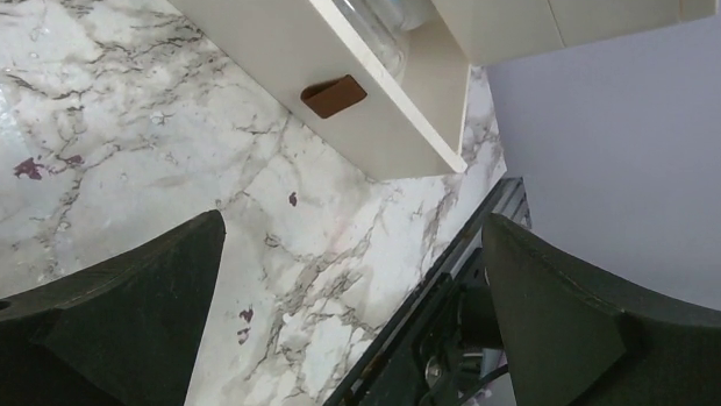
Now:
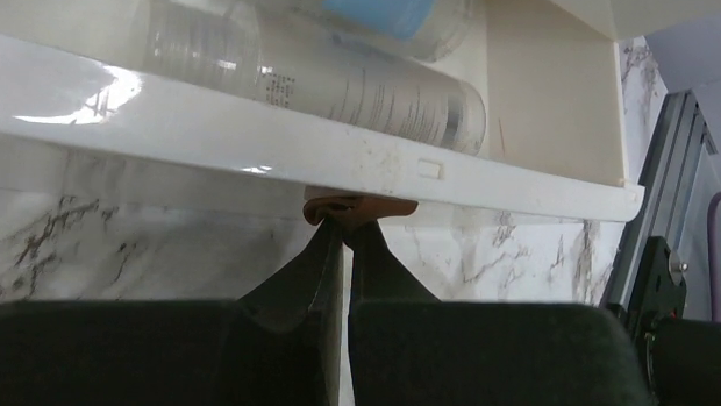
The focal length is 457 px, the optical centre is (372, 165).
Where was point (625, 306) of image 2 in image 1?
[452, 276]
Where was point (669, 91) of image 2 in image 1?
[508, 172]
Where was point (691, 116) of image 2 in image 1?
[519, 199]
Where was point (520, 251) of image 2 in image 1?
[398, 189]
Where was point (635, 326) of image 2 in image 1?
[456, 287]
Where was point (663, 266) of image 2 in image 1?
[481, 267]
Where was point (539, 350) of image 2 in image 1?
on the gripper
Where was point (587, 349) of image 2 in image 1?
on the gripper
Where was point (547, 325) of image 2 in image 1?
on the gripper
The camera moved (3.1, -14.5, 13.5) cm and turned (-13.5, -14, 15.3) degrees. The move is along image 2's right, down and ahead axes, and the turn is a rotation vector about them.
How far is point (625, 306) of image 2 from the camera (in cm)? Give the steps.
Same point in image 1: (452, 276)
Lens distortion: small
With the camera's turn undone = (452, 276) rotated by (13.5, 14, -15.3) degrees = (585, 130)
Disparity in y = 130 - 306 = -176 px
Pixels from centre = 130 - 165 = -35 px
Depth = (focal length * move down - pixels from centre * move ahead) / disparity = (457 * (-14.5) - (-35) * 13.5) / (-176) = (-6626.5 - (-472.5)) / (-176) = -6154 / (-176) = 35.0 cm
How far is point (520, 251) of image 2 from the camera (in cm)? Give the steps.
Same point in image 1: (398, 189)
Lens distortion: small
With the camera's turn undone = (398, 189) rotated by (13.5, 14, -15.3) degrees = (506, 56)
Disparity in y = 56 - 251 = -195 px
Pixels from centre = 56 - 165 = -109 px
Depth = (focal length * move down - pixels from centre * move ahead) / disparity = (457 * (-14.5) - (-109) * 13.5) / (-195) = (-6626.5 - (-1471.5)) / (-195) = -5155 / (-195) = 26.4 cm
